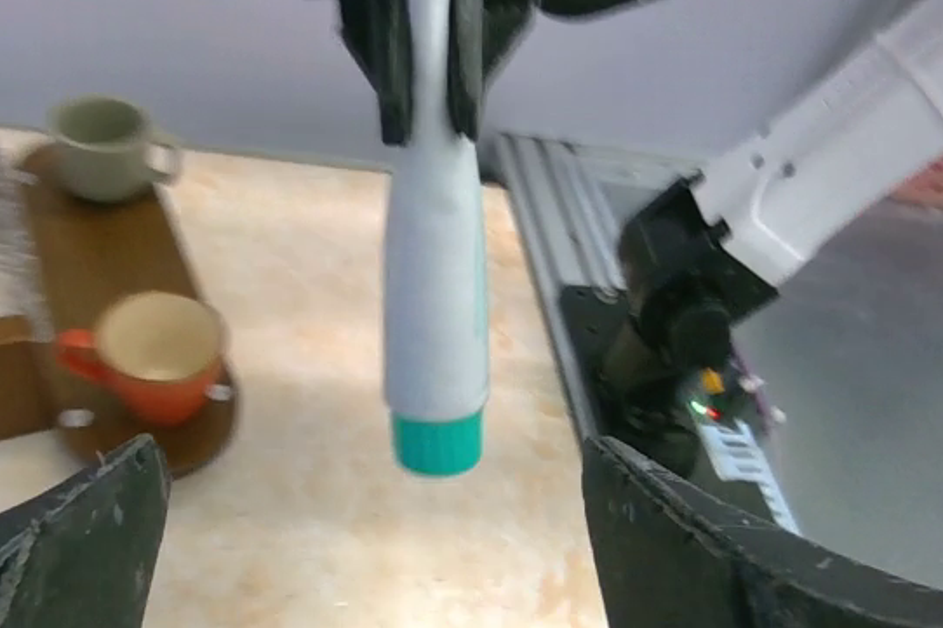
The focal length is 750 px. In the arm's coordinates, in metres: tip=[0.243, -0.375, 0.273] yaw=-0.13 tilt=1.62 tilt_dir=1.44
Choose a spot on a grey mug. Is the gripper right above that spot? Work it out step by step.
Grey mug: pixel (108, 140)
Spot straight below the gripper: below the picture
Offset right in the picture ≈ -0.169 m
Offset up in the picture ≈ 0.379 m
Picture right, in the arm's axes = (cos(yaw), sin(yaw)) = (cos(-0.13), sin(-0.13)) = (0.992, -0.130)
Picture up, in the arm's axes = (-sin(yaw), cos(yaw)) = (0.130, 0.992)
Move = offset right * picture right + offset up * picture up = -0.169 * (0.992, -0.130) + 0.379 * (0.130, 0.992) = (-0.118, 0.398) m
New position = tip + move = (0.243, -0.375) + (-0.118, 0.398) = (0.125, 0.023) m
Distance to move = sqrt((-0.118)^2 + 0.398^2) = 0.415 m
Lined up (within 0.02 m)? 0.415 >= 0.02, so no
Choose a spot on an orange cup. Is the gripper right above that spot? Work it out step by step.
Orange cup: pixel (148, 352)
Spot straight below the gripper: below the picture
Offset right in the picture ≈ -0.098 m
Offset up in the picture ≈ 0.171 m
Picture right, in the arm's axes = (cos(yaw), sin(yaw)) = (cos(-0.13), sin(-0.13)) = (0.992, -0.130)
Picture up, in the arm's axes = (-sin(yaw), cos(yaw)) = (0.130, 0.992)
Move = offset right * picture right + offset up * picture up = -0.098 * (0.992, -0.130) + 0.171 * (0.130, 0.992) = (-0.075, 0.182) m
New position = tip + move = (0.243, -0.375) + (-0.075, 0.182) = (0.168, -0.193) m
Distance to move = sqrt((-0.075)^2 + 0.182^2) = 0.197 m
Lined up (within 0.02 m)? 0.197 >= 0.02, so no
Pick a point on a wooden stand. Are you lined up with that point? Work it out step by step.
Wooden stand: pixel (108, 247)
Spot straight below the gripper: below the picture
Offset right in the picture ≈ -0.157 m
Offset up in the picture ≈ 0.304 m
Picture right, in the arm's axes = (cos(yaw), sin(yaw)) = (cos(-0.13), sin(-0.13)) = (0.992, -0.130)
Picture up, in the arm's axes = (-sin(yaw), cos(yaw)) = (0.130, 0.992)
Move = offset right * picture right + offset up * picture up = -0.157 * (0.992, -0.130) + 0.304 * (0.130, 0.992) = (-0.116, 0.322) m
New position = tip + move = (0.243, -0.375) + (-0.116, 0.322) = (0.127, -0.053) m
Distance to move = sqrt((-0.116)^2 + 0.322^2) = 0.342 m
Lined up (within 0.02 m)? 0.342 >= 0.02, so no
